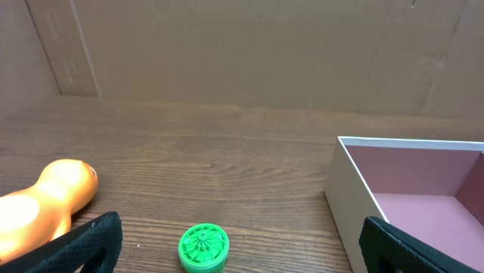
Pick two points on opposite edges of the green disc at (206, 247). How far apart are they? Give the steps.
Actual size ≈ 4.9 cm
Opposite edges: (178, 247), (228, 247)
Apparent size = 228 - 178 = 50 px
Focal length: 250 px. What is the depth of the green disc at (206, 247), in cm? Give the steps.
Distance = focal length * actual size / apparent size = 250 * 4.9 / 50 = 24.5 cm
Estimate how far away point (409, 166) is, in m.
0.329
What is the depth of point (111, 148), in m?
0.435
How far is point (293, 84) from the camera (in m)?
0.576
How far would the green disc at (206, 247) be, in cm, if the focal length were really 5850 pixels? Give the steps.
Distance = focal length * actual size / apparent size = 5850 * 4.9 / 50 = 573.3 cm
